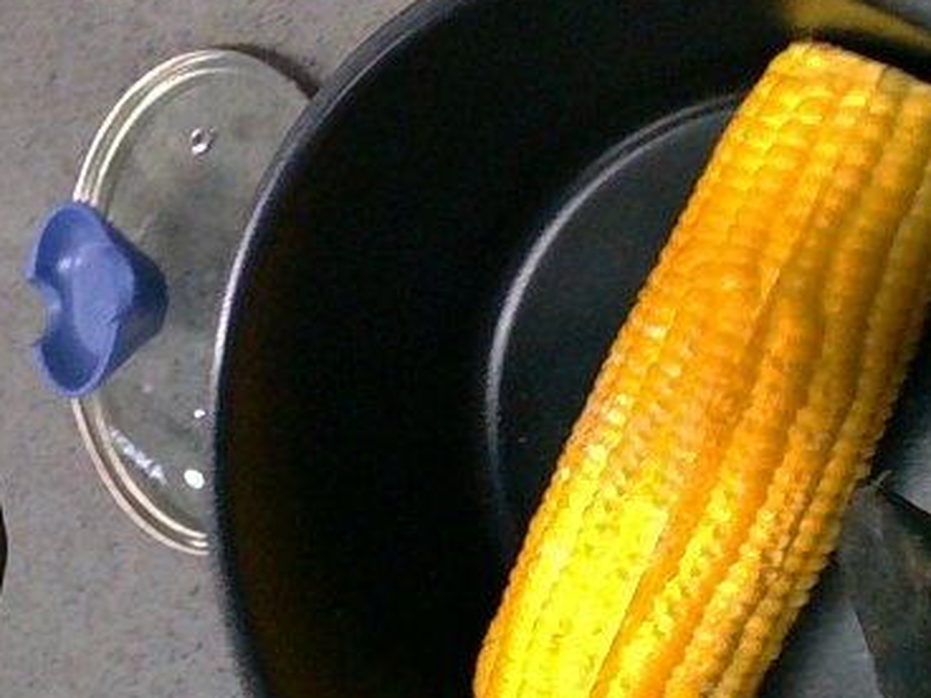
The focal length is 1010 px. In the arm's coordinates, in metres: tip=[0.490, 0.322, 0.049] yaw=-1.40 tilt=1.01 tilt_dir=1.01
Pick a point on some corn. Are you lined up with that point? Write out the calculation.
Corn: pixel (722, 423)
Going straight down, the gripper lands at: (831, 454)
Gap right in the image ≈ -0.015 m
Gap up in the image ≈ 0.005 m
Image right, in the arm's axes = (cos(yaw), sin(yaw)) = (cos(-1.40), sin(-1.40)) = (0.170, -0.985)
Image up, in the arm's axes = (-sin(yaw), cos(yaw)) = (0.985, 0.170)
Move = gap right * image right + gap up * image up = -0.015 * (0.170, -0.985) + 0.005 * (0.985, 0.170) = (0.002, 0.016) m
Goal = tip + move = (0.490, 0.322) + (0.002, 0.016) = (0.492, 0.338) m
Distance to move = sqrt(0.002^2 + 0.016^2) = 0.016 m
Lined up (within 0.02 m)? 0.016 < 0.02, so yes
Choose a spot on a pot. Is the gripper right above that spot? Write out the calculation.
Pot: pixel (317, 423)
Going straight down, the gripper lands at: (831, 454)
Gap right in the image ≈ -0.105 m
Gap up in the image ≈ 0.000 m
Image right, in the arm's axes = (cos(yaw), sin(yaw)) = (cos(-1.40), sin(-1.40)) = (0.170, -0.985)
Image up, in the arm's axes = (-sin(yaw), cos(yaw)) = (0.985, 0.170)
Move = gap right * image right + gap up * image up = -0.105 * (0.170, -0.985) + 0.000 * (0.985, 0.170) = (-0.018, 0.103) m
Goal = tip + move = (0.490, 0.322) + (-0.018, 0.103) = (0.472, 0.425) m
Distance to move = sqrt((-0.018)^2 + 0.103^2) = 0.105 m
Lined up (within 0.02 m)? 0.105 >= 0.02, so no
